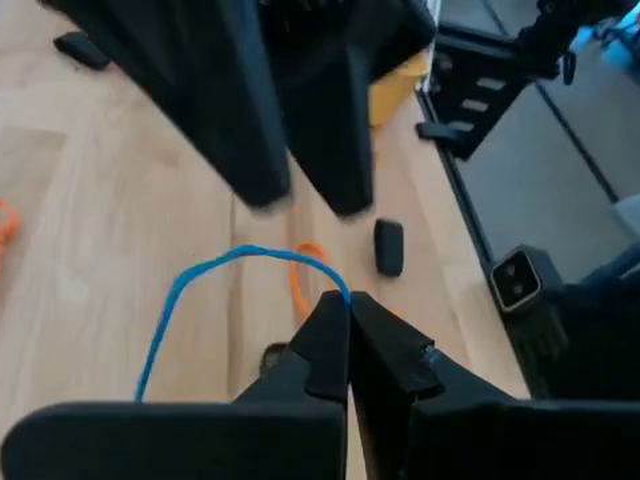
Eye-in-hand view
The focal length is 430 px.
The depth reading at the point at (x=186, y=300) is 0.300 m.
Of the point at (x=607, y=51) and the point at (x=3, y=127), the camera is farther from the point at (x=607, y=51).
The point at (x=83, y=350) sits 0.260 m from the camera.
